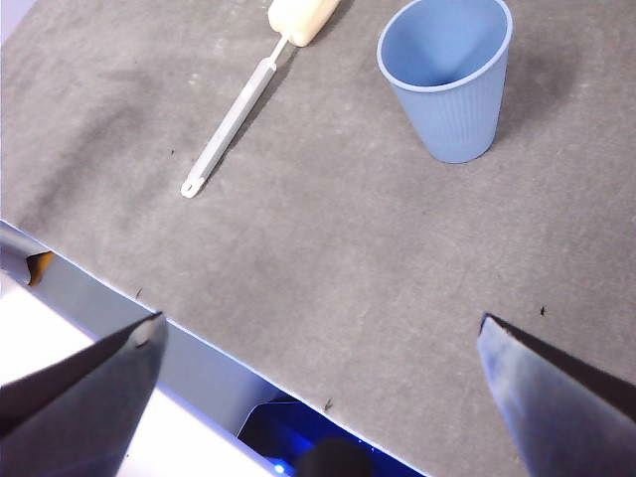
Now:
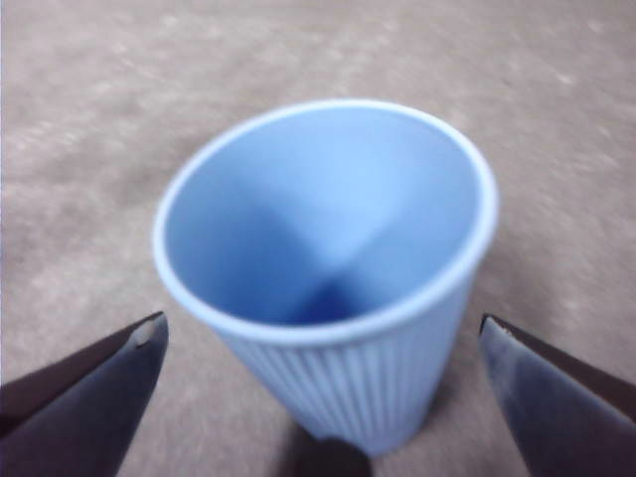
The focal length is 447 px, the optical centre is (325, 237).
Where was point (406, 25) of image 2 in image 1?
out of view
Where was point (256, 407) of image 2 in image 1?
[405, 148]
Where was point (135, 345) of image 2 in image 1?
on the gripper
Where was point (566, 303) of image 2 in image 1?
[581, 85]
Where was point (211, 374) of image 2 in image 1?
[380, 136]
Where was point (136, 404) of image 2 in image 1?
on the gripper
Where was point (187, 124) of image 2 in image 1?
out of view
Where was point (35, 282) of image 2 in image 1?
[277, 99]
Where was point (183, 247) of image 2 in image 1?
[385, 64]
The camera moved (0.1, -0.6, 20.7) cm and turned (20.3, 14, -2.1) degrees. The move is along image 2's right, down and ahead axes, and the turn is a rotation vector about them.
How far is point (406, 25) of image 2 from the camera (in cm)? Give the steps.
In image 1: out of view, so can't triangulate
Depth ≈ 41.2 cm
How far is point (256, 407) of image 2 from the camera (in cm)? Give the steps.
In image 1: (405, 148)
Lens distortion: small
Corrected for the turn = (405, 148) rotated by (-20.3, -14, 2.1) degrees = (294, 310)
Parallax in y = 310 - 407 = -97 px
Pixels from centre = 310 - 237 = 73 px
Depth = (focal length × move down - pixels from centre × move ahead) / parallax = (447 × (-0.6) - 73 × 20.7) / (-97) = (-268.2 - 1511.1) / (-97) = -1779.3 / (-97) = 18.3 cm
